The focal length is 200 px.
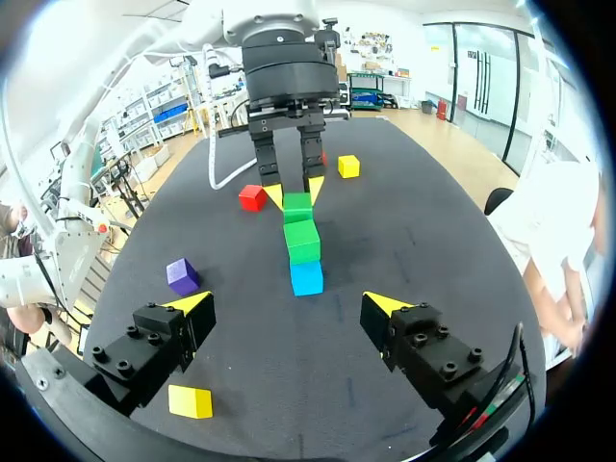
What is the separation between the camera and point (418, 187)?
0.314m

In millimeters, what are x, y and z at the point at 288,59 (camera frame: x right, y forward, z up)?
(-5, 117, 125)

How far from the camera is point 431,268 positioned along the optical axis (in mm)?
203

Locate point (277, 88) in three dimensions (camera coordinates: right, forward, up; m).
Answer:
(-0.011, 0.109, 0.087)

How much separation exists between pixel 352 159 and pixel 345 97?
3.592m

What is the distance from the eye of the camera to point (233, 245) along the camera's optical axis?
267 mm

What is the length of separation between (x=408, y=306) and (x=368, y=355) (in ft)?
0.383

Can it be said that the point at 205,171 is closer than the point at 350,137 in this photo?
Yes

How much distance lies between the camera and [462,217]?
25.0 cm

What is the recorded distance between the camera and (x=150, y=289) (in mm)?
223

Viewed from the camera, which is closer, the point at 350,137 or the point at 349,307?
the point at 349,307

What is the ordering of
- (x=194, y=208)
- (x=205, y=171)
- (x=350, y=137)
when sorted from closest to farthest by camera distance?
(x=194, y=208), (x=205, y=171), (x=350, y=137)

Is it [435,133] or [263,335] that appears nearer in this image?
[263,335]

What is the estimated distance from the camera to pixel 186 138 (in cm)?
336.9

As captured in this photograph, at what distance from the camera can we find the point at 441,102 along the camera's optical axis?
2.893m

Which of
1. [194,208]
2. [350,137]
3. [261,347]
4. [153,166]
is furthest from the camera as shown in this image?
[153,166]

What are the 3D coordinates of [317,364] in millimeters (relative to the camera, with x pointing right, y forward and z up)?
(20, 152, -127)

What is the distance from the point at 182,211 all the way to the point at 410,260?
381mm

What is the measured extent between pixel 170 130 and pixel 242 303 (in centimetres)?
471.6

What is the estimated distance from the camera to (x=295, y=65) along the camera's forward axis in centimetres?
10.2

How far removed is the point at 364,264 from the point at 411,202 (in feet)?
0.486

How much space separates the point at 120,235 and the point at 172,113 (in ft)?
9.905

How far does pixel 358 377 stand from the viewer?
0.447ft
